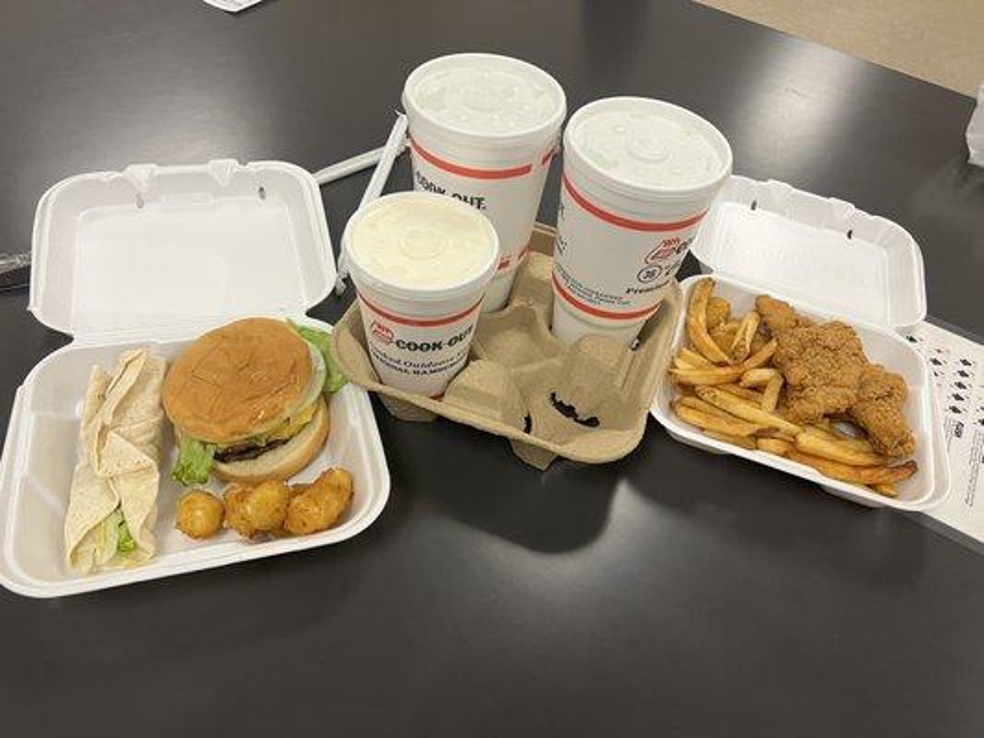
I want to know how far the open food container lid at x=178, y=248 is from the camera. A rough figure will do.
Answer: approximately 696 mm
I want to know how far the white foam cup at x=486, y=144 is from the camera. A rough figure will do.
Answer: approximately 532 mm
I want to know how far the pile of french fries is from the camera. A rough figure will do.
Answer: approximately 637 mm
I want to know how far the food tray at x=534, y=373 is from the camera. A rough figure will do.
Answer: approximately 609 mm
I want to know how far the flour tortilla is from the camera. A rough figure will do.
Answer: approximately 559 mm
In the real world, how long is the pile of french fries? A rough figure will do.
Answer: approximately 170 mm
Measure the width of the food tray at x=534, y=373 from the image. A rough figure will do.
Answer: approximately 196 mm
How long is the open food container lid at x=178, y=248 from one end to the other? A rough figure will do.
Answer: approximately 210 mm
